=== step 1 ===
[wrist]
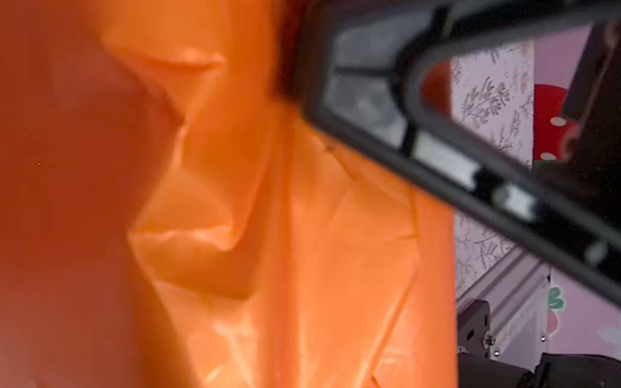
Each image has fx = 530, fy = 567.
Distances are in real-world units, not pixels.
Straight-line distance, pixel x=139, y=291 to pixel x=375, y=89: thirty-nine millimetres.
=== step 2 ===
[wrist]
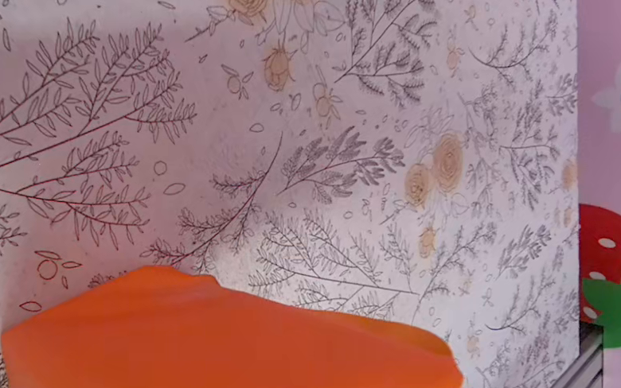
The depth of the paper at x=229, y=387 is one hundred twenty-two millimetres.
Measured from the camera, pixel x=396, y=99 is three hundred forty-one millimetres away.
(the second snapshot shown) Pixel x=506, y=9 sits four hundred forty-four millimetres from the camera.
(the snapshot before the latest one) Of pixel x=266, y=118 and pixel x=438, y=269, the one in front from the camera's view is pixel x=266, y=118.
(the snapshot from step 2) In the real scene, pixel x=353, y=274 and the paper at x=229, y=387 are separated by two hundred one millimetres, point to point.
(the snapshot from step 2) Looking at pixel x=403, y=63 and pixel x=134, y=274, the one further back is pixel x=403, y=63.
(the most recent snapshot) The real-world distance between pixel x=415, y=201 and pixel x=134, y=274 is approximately two hundred nine millimetres.
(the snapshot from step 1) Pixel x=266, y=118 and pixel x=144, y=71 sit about nineteen millimetres from each other.
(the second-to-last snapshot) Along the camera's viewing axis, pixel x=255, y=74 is seventy millimetres out.
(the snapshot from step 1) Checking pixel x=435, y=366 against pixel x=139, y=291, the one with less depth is pixel x=139, y=291.
